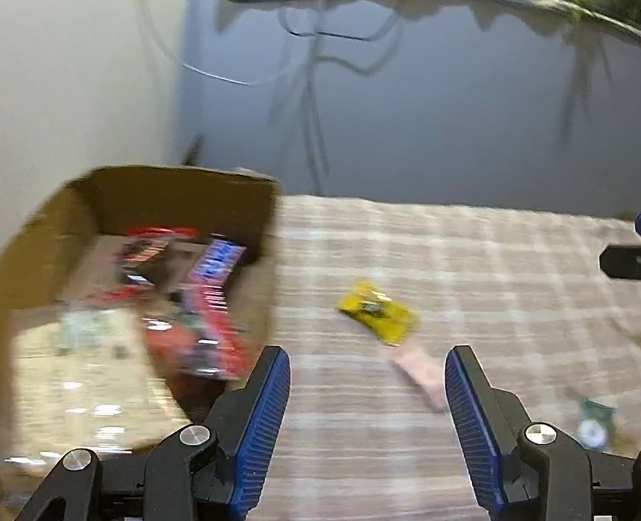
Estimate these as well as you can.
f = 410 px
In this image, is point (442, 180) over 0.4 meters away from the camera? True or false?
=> True.
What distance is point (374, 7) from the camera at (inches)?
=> Approximately 22.8 inches.
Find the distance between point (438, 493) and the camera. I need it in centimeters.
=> Approximately 17.9 centimeters.
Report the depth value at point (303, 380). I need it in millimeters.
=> Approximately 233 millimeters.
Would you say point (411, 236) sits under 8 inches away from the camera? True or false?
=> False.
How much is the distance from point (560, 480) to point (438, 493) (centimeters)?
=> Approximately 14.6 centimeters.
